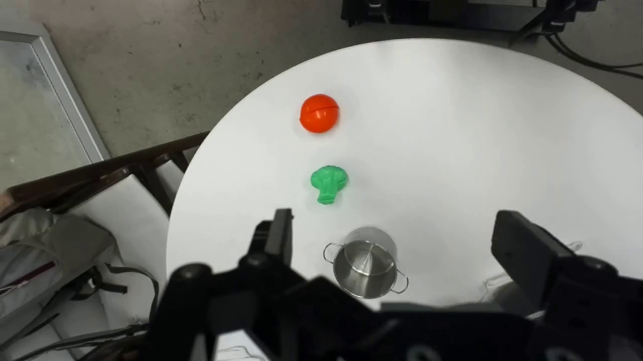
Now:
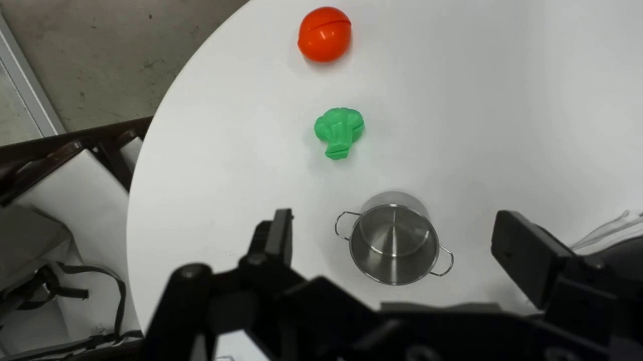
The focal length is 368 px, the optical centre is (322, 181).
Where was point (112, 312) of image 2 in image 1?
[147, 306]
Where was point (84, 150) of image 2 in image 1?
[131, 175]
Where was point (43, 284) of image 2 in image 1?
[89, 279]
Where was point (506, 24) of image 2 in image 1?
[450, 114]
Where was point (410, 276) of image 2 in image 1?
[375, 293]
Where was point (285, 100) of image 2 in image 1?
[289, 156]
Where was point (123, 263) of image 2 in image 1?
[160, 266]
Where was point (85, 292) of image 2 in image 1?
[125, 288]
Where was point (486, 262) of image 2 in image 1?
[435, 284]
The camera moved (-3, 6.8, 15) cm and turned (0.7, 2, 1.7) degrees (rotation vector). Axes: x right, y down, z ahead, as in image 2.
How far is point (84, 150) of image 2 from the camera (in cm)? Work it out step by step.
Match in image 1: (131, 175)
Lens distortion: small
Without the rotation = (131, 175) rotated by (-0.7, -2, -1.7) degrees = (114, 185)
Shift in y = 185 − 150 = 35 px
Pixels from centre = 185 − 181 = 4 px
Depth = (focal length × move down − pixels from centre × move ahead) / shift = (368 × 6.8 − 4 × 15) / 35 = (2502.4 − 60) / 35 = 2442.4 / 35 = 69.8 cm
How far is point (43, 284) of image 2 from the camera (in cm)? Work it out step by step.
Match in image 1: (89, 279)
Lens distortion: small
Without the rotation = (89, 279) rotated by (-0.7, -2, -1.7) degrees = (73, 293)
Shift in x = 73 − 43 = 30 px
Pixels from centre = 73 − 322 = -249 px
Depth = (focal length × move right − pixels from centre × move ahead) / shift = (368 × (-3) − (-249) × 15) / 30 = (-1104 − (-3735)) / 30 = 2631 / 30 = 87.7 cm
